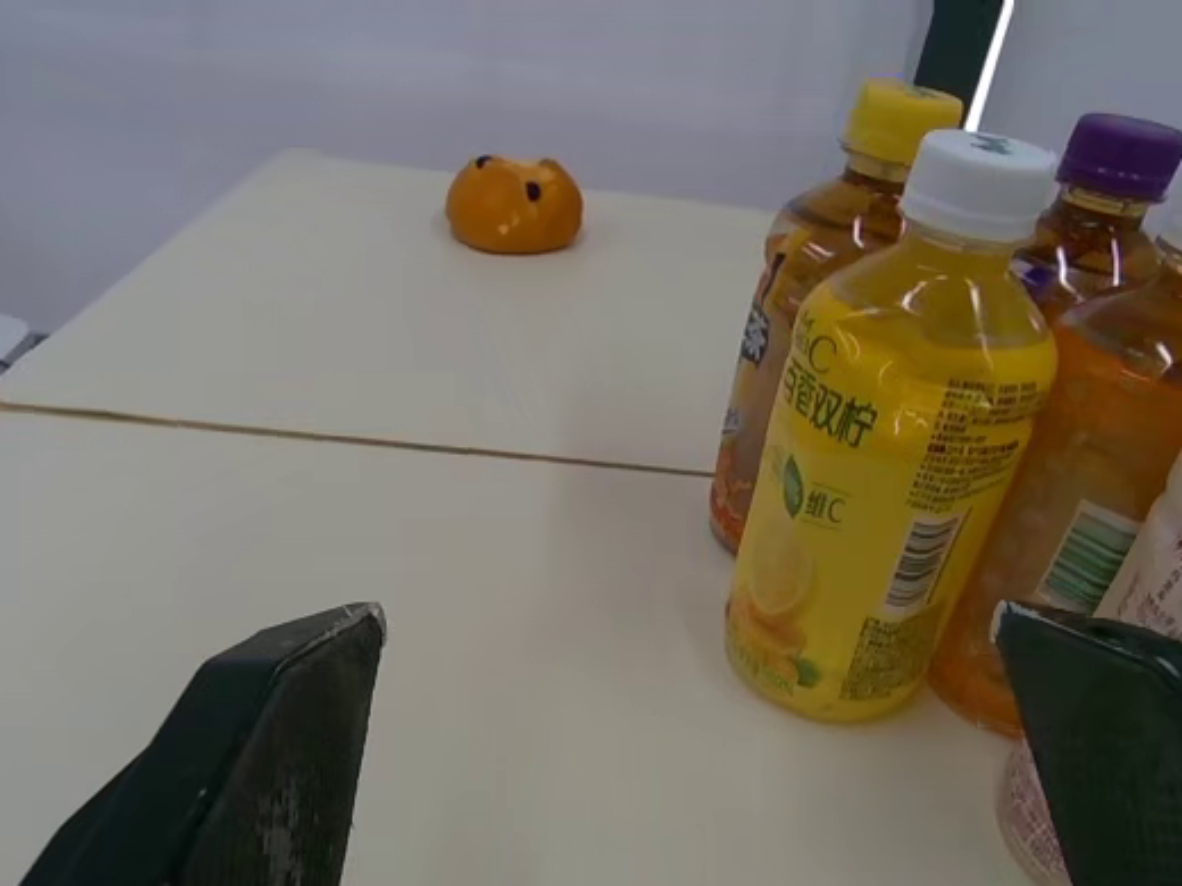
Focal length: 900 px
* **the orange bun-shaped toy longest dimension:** 8.1 cm
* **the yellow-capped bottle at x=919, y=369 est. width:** 5.9 cm
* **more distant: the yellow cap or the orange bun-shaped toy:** the orange bun-shaped toy
